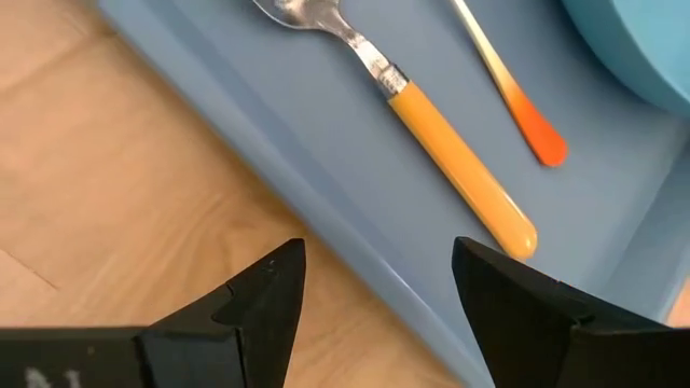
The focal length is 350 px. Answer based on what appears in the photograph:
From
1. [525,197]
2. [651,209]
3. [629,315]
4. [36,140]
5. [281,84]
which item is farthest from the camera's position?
[651,209]

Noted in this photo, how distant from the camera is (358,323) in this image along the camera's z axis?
137 mm

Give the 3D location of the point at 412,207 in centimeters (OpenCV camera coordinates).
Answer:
(2.7, 0.4, 14.9)

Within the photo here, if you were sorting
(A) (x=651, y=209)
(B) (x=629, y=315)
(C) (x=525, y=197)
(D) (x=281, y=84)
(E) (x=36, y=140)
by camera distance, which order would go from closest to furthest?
(B) (x=629, y=315), (E) (x=36, y=140), (D) (x=281, y=84), (C) (x=525, y=197), (A) (x=651, y=209)

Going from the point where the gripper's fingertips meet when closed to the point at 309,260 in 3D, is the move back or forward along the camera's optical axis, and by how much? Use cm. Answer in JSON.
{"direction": "forward", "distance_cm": 2.1}

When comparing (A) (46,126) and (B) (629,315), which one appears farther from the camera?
(A) (46,126)

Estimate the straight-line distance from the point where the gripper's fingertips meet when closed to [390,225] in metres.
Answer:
0.037

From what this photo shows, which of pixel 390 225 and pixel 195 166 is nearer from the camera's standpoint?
pixel 195 166

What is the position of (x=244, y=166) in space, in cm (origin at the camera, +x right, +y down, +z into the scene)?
(-3.7, -1.1, 12.3)

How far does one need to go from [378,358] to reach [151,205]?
0.102 m

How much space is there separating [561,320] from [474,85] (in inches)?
5.00

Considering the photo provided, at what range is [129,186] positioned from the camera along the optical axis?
109 mm

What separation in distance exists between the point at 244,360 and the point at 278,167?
0.210 feet

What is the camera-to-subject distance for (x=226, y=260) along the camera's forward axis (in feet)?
0.392

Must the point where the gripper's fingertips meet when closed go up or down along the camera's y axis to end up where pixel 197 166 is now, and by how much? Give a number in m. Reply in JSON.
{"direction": "up", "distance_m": 0.029}

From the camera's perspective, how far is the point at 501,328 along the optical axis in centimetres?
7.9

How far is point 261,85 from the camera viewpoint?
0.127m

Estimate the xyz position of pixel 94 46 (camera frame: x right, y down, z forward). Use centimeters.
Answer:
(-7.8, -4.7, 10.7)

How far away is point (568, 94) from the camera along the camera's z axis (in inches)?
7.22

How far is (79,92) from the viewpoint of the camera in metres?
0.105

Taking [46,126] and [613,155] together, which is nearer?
[46,126]

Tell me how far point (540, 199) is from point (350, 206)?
10.2cm

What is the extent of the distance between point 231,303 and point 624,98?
238mm

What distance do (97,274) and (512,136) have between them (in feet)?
0.580

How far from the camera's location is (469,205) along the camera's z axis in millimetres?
154

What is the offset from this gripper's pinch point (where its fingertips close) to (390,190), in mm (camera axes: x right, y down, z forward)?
(8, -22, 36)

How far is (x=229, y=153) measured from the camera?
12.2 centimetres
